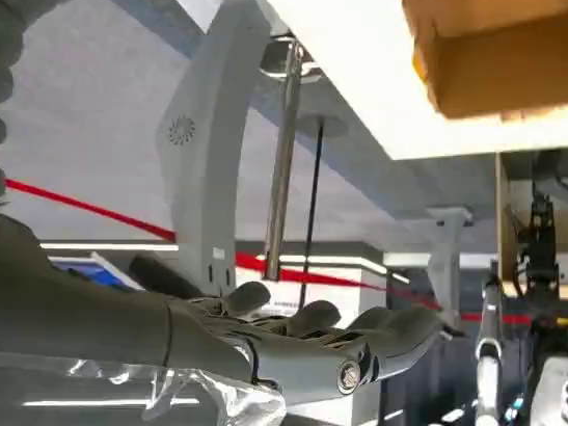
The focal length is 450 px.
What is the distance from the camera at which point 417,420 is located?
5.645 meters

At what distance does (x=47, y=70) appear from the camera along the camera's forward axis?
7.076 ft

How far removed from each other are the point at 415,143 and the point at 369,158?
219.7 centimetres

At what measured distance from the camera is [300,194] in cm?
357.6

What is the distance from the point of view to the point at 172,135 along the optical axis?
136.1 cm

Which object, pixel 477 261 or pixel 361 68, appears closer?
pixel 361 68

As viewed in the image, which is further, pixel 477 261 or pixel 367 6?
pixel 477 261

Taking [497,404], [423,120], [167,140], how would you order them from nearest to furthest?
[423,120] < [167,140] < [497,404]

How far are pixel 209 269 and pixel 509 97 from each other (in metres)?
1.079

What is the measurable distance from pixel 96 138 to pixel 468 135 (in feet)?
9.064

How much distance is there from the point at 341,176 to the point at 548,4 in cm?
293.9

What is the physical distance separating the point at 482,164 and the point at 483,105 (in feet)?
9.025

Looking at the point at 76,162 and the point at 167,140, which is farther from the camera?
the point at 76,162

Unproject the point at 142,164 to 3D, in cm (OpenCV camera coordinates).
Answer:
(-103.2, -35.5, 334.5)

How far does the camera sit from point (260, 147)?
9.261 ft

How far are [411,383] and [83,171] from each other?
4.693 meters

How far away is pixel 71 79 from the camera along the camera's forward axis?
2221 millimetres

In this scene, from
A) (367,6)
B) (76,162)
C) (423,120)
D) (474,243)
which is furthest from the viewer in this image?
(474,243)

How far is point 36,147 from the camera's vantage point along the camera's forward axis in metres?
3.219

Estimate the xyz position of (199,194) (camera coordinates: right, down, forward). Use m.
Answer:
(-0.234, -0.051, 1.270)

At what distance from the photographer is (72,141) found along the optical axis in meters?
3.034

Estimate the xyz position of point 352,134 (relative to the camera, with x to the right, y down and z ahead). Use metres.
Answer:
(0.386, -0.440, 2.507)

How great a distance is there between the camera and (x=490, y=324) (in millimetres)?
1851
